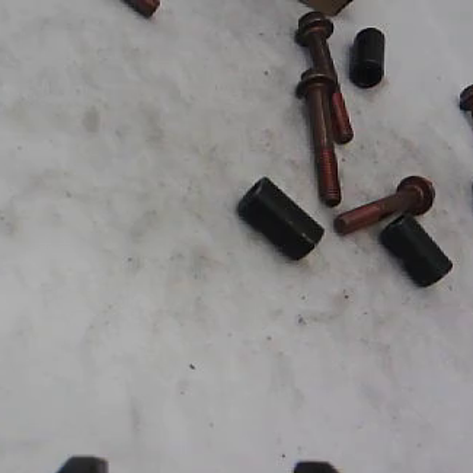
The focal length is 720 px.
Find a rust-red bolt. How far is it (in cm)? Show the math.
Location: (316, 86)
Edges: (315, 70), (322, 199)
Apparent size = √((322 − 315)² + (199 − 70)²) = 129 px
Real size ≈ 3.9 cm
Depth = focal length × real size ÷ apparent size = 720 × 3.9 ÷ 129 = 21.8 cm
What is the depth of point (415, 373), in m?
0.219
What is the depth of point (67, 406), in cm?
15.5
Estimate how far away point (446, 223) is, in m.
0.243
